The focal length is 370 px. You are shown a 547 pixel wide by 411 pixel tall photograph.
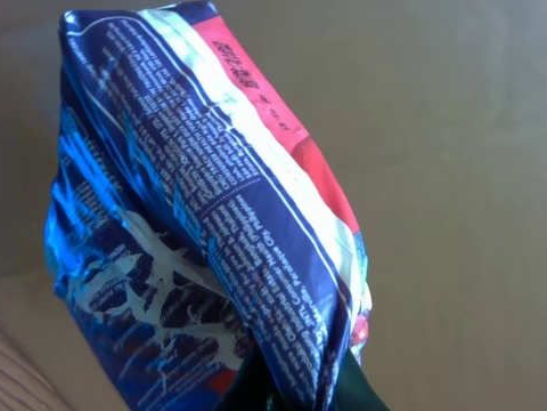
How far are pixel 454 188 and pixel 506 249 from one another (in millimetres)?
77

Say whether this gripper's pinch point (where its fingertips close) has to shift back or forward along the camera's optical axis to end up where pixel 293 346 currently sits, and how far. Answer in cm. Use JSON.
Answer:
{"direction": "back", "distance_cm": 2.6}

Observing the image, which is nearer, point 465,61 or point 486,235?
point 465,61

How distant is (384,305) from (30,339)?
0.305m

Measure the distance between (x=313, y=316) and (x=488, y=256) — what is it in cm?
27.8

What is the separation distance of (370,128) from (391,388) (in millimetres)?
268

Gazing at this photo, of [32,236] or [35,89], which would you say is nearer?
[35,89]

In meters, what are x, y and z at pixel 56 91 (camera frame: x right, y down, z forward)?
(-0.139, -0.073, 0.246)

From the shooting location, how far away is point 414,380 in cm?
35.7

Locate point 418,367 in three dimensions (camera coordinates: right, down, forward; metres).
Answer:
(0.141, 0.157, 0.348)

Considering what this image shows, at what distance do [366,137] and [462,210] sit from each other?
0.098 metres

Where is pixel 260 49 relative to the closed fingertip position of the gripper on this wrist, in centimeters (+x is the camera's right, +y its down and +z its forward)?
(-1.4, -13.1, 13.5)

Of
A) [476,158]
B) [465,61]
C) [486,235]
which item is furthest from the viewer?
[486,235]

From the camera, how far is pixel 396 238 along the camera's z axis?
0.937 ft

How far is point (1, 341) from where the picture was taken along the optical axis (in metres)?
0.306

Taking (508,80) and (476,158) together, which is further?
(476,158)

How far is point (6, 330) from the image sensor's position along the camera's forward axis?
31.2 cm

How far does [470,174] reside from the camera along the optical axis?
26.0 cm

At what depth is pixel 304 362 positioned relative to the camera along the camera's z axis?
0.066 meters

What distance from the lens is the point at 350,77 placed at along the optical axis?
0.235 metres

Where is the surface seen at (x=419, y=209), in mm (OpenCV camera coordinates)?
(112, 3, 274)

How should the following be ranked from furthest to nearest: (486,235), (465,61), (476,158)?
(486,235) → (476,158) → (465,61)

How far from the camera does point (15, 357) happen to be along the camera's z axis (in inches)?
12.29

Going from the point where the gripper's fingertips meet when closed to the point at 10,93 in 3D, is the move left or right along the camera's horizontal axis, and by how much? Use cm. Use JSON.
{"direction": "left", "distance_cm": 17.4}

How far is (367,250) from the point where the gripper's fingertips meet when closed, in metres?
0.209

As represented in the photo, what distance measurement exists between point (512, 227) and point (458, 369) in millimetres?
160

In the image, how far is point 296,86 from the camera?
0.238 m
